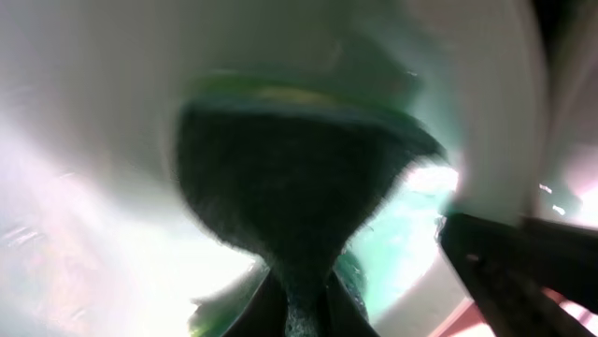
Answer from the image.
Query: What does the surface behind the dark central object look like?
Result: It is a pale, shiny surface with bright reflections.
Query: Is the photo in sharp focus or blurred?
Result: The photo is blurred.
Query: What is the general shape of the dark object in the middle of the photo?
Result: Wide at the top, narrowing lower down
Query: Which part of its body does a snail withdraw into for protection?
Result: A snail withdraws into its shell for protection.
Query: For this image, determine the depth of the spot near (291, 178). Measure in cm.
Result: 8.8cm
